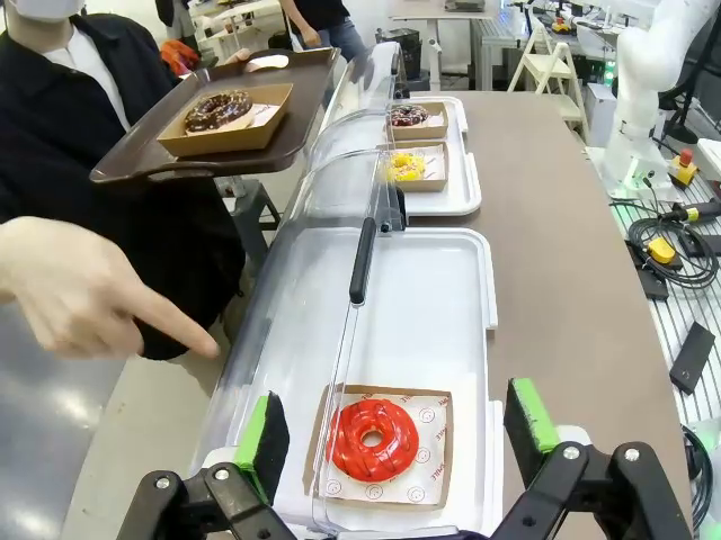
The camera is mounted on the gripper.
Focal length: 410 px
closer to camera: the point at (x=543, y=170) or the point at (x=584, y=498)?
A. the point at (x=543, y=170) B. the point at (x=584, y=498)
B
Please verify whether the lens is less than 200 millimeters from the paper located at (x=423, y=474).
A. Yes B. No
B
Is the red donut located at (x=372, y=440) or is the point at (x=47, y=368) the farther one from the camera?
A. the red donut located at (x=372, y=440) B. the point at (x=47, y=368)
B
Guess how far the point at (x=114, y=473) is from the lens.
A. 1264 millimeters B. 600 millimeters
A
Range to the point at (x=559, y=515)?
A. 144 millimeters B. 69 millimeters C. 100 millimeters
B
